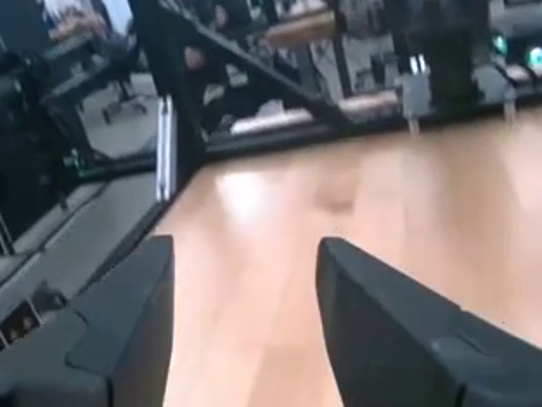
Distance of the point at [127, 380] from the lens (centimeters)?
6.3
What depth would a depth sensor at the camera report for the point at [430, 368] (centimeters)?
6.8
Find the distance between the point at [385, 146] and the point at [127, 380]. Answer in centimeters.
57.9
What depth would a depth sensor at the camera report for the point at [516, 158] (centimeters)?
52.0
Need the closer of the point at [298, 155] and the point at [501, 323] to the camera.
point at [501, 323]
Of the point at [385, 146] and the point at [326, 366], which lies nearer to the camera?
point at [326, 366]
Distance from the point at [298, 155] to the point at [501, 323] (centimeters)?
35.2
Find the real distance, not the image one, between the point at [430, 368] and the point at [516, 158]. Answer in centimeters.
49.5
